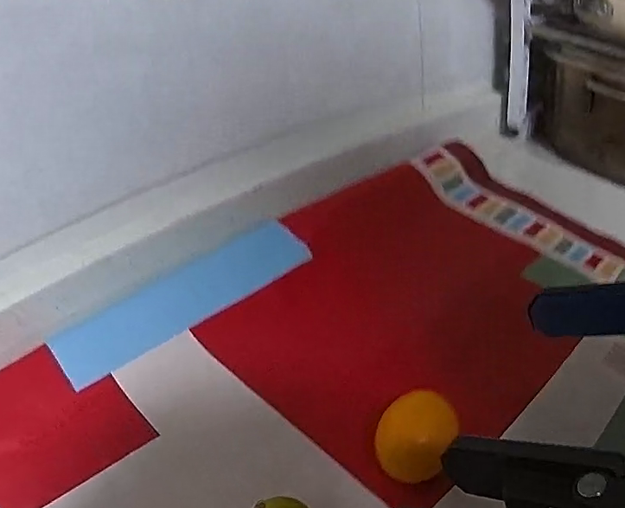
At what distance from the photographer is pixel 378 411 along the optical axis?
224mm

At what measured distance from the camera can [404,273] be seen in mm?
306

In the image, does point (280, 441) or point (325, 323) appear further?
point (325, 323)

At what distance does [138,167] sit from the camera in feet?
0.920

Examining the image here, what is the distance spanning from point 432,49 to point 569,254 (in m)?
0.209

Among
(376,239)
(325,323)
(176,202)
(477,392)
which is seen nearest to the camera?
(477,392)

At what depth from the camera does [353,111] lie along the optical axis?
38.8 centimetres

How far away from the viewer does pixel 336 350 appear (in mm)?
256

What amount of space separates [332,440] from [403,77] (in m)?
0.311

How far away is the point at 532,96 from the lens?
50.2 centimetres

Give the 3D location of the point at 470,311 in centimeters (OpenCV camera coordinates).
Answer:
(8.7, 2.8, 28.1)

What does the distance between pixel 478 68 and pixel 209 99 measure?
0.317 m

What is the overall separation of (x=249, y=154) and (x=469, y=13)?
286mm

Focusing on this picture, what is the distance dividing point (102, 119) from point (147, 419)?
154mm

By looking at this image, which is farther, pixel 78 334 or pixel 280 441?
pixel 78 334

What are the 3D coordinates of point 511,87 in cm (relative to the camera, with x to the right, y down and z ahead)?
(20.3, -17.2, 49.3)

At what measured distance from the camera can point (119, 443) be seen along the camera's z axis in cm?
20.8

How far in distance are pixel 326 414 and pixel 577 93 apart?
394 millimetres

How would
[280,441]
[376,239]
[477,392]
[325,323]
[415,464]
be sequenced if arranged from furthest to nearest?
[376,239] → [325,323] → [477,392] → [280,441] → [415,464]

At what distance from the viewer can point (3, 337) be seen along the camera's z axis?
0.231 m

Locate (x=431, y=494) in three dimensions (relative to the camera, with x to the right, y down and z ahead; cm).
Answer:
(5.0, 8.9, 18.8)

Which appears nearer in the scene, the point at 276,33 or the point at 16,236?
the point at 16,236

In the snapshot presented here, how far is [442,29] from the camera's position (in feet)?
1.428
